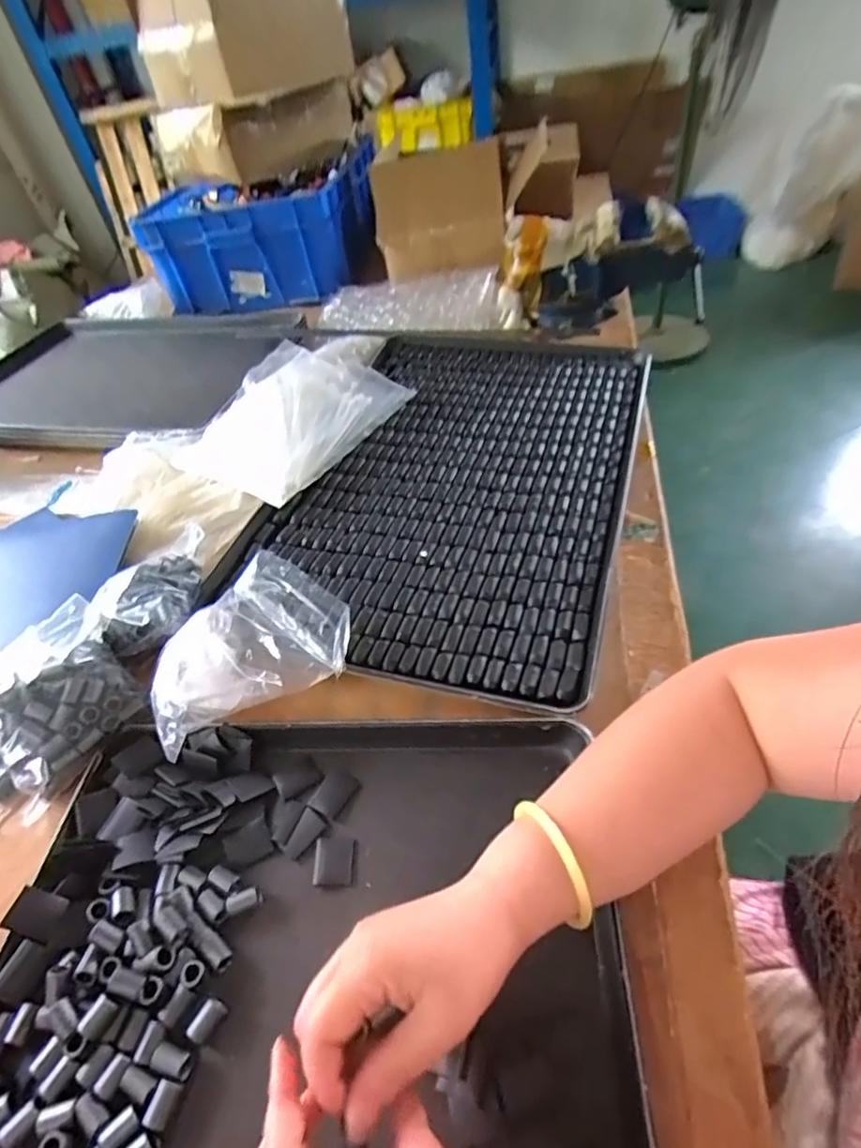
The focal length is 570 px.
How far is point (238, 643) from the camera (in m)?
0.453
